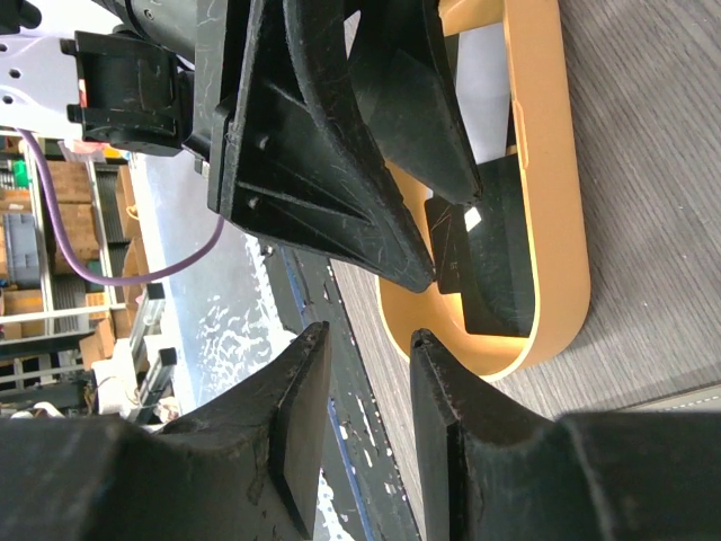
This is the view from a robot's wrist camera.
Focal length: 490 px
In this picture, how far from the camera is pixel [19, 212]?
I'd estimate 3.469 m.
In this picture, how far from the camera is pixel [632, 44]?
I'd estimate 0.181 m.
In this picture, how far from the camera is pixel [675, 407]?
I'd estimate 0.163 m.
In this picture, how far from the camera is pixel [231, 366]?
I'd estimate 0.579 m.
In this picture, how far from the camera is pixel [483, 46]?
I'd estimate 0.234 m.
